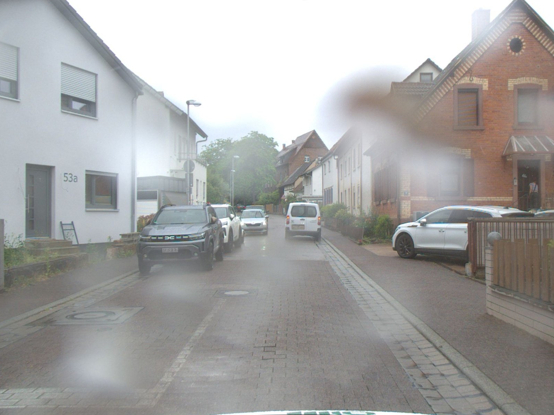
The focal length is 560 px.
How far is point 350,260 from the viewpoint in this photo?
16.7 m

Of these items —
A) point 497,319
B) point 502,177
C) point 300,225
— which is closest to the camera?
point 497,319

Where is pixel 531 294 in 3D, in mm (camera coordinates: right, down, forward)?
(3003, 976, 6480)

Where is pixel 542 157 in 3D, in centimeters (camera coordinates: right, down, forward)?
(1142, -205, 2355)

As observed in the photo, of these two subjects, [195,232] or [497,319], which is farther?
[195,232]

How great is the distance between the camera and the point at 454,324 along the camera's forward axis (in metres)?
7.21

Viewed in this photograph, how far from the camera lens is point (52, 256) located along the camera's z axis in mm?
15310

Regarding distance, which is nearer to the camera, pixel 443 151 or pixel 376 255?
pixel 376 255

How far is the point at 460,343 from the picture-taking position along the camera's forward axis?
6.26m

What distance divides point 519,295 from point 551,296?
0.74m

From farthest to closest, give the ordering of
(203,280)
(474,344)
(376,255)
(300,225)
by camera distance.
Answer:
(300,225) → (376,255) → (203,280) → (474,344)

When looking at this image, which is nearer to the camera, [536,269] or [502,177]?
[536,269]

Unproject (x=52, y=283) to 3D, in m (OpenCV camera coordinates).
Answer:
(-4.68, 1.51, 11.89)

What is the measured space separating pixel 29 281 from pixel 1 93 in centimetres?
653

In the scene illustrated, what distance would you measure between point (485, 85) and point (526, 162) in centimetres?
360

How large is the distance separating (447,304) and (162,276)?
24.1ft

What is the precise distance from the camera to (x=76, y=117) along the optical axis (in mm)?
17902

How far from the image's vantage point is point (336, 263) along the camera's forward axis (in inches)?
657

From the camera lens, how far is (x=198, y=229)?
13763mm

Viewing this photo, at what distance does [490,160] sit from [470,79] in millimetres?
3450

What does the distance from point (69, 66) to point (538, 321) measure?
15750 millimetres

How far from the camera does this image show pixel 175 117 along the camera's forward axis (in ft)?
122

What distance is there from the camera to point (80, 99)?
18.2 meters
